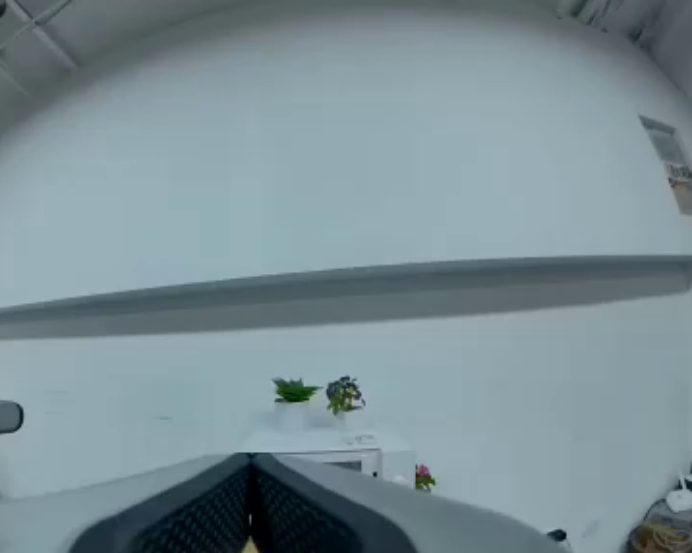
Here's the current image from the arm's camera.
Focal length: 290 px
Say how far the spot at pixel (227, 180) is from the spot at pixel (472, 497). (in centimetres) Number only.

148

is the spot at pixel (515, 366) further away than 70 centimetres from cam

yes

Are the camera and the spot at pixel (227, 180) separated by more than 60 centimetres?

yes

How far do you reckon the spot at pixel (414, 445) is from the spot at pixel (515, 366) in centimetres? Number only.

47

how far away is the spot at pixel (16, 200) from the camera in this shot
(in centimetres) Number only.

98

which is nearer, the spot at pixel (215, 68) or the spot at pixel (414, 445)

spot at pixel (414, 445)

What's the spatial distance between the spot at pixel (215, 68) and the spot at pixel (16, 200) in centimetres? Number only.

135

